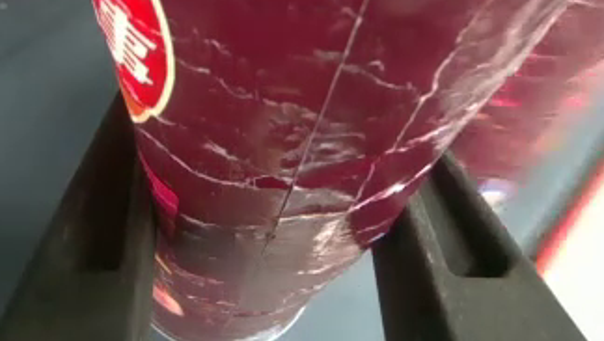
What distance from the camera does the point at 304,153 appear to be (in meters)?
0.069

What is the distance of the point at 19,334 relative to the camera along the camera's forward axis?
0.220 ft

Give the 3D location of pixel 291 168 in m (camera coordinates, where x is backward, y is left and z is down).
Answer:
(-0.072, 0.001, 0.000)

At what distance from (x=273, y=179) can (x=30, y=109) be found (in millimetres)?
305

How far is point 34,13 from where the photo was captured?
347 mm

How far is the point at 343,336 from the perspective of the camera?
0.304m

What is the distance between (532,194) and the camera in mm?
364

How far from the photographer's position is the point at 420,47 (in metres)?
0.055

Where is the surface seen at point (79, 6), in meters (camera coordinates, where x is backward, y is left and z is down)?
(-0.373, 0.142, -0.105)

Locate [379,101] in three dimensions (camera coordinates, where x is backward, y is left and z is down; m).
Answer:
(-0.062, -0.007, -0.007)

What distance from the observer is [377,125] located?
66 millimetres

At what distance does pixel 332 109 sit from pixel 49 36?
34.9 centimetres

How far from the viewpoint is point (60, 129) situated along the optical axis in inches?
13.09

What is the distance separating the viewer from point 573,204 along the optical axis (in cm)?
37.4

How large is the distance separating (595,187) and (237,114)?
36.2cm
